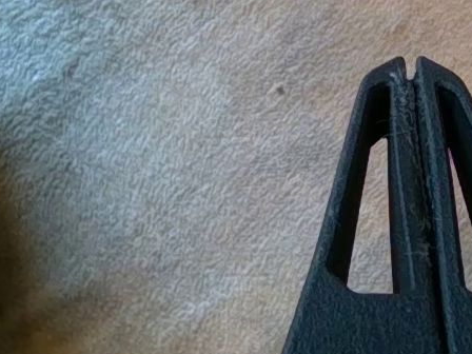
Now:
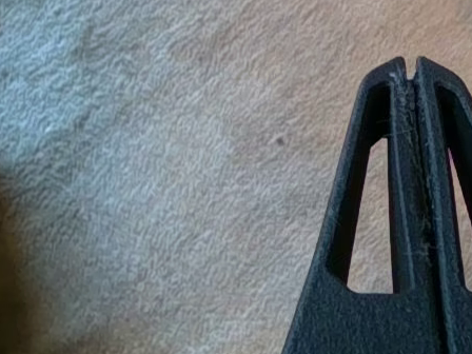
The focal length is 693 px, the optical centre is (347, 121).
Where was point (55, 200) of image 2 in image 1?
[46, 153]
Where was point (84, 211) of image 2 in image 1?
[77, 164]
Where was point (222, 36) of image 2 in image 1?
out of view
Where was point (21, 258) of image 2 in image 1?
[13, 213]
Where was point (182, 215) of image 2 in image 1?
[179, 168]
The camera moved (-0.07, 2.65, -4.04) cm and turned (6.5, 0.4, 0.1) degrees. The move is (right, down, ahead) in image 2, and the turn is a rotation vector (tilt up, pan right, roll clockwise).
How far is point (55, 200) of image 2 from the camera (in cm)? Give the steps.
In image 1: (46, 153)
Lens distortion: small
With the camera's turn undone = (46, 153) rotated by (-6.5, -0.4, -0.1) degrees = (37, 233)
Disparity in y = 233 - 200 = 33 px
Pixels from centre = 233 - 121 = 112 px
Depth = (focal length * move down - pixels from centre * move ahead) / disparity = (693 * 2.65 - 112 * (-4.04)) / 33 = (1836.45 - (-452.48)) / 33 = 2288.93 / 33 = 69.4 cm
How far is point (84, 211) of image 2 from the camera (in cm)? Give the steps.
In image 1: (77, 164)
Lens distortion: small
With the camera's turn undone = (77, 164) rotated by (-6.5, -0.4, -0.1) degrees = (68, 245)
Disparity in y = 245 - 211 = 34 px
Pixels from centre = 245 - 121 = 124 px
Depth = (focal length * move down - pixels from centre * move ahead) / disparity = (693 * 2.65 - 124 * (-4.04)) / 34 = (1836.45 - (-500.96)) / 34 = 2337.41 / 34 = 68.7 cm
